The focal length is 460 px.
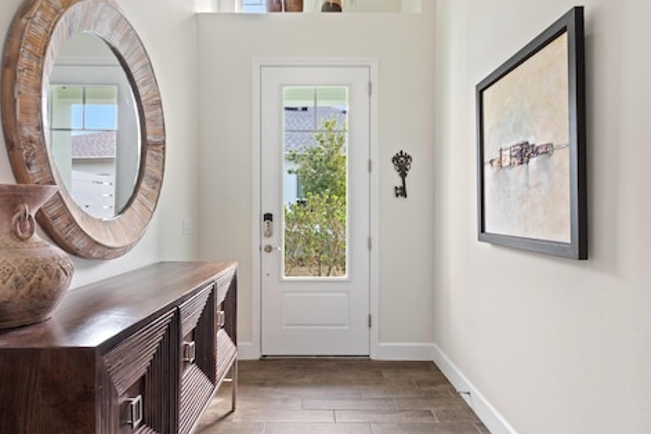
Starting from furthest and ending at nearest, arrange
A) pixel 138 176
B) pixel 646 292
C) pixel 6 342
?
pixel 138 176 > pixel 646 292 > pixel 6 342

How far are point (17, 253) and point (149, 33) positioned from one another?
1761 millimetres

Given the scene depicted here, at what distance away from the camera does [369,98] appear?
344 centimetres

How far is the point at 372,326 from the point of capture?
347 centimetres

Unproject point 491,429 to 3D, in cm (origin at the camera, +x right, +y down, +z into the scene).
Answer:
(83, 106, 234)

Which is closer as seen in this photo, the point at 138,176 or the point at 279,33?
the point at 138,176

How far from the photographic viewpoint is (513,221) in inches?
81.0

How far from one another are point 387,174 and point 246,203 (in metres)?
1.08

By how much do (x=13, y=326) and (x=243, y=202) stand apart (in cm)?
239

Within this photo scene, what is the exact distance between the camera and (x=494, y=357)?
7.68ft

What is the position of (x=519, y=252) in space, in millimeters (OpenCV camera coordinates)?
(852, 155, 2059)

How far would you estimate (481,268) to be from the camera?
8.29ft

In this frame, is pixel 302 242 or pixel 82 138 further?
pixel 302 242

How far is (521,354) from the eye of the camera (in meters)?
2.03

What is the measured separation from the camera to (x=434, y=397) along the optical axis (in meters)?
2.78

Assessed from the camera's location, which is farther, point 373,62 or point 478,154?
point 373,62

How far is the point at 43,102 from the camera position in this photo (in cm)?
142

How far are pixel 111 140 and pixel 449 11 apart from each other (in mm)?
2300

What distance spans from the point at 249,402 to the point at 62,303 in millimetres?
1551

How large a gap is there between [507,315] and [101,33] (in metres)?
2.14

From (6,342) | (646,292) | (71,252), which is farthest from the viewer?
(71,252)

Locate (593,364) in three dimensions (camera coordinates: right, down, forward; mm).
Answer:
(858, 471, 1508)

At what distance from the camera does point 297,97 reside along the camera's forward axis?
3.46 metres
